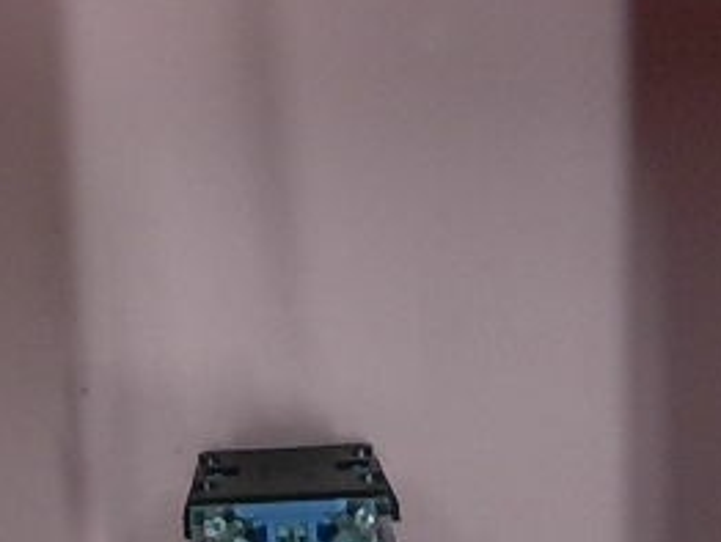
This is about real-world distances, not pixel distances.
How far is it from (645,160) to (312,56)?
0.062 meters

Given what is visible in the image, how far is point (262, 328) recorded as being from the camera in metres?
0.231

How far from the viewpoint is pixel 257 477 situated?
0.219 meters

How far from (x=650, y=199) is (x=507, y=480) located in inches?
2.26

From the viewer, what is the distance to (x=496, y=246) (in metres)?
0.232

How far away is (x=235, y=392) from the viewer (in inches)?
9.15

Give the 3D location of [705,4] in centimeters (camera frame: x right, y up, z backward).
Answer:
(6.0, 4.7, -22.8)

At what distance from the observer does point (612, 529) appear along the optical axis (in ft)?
0.801

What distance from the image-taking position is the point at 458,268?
232 mm

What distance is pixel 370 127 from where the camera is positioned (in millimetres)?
226

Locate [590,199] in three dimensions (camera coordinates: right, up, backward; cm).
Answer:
(4.1, 1.3, -23.2)

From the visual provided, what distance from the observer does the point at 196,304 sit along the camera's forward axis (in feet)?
0.751

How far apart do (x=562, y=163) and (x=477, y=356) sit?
0.124 ft

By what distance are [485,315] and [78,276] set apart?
0.074 m

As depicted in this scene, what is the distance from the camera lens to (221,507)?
0.683 ft

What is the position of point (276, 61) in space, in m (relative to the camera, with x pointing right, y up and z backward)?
(-0.015, 0.037, -0.222)
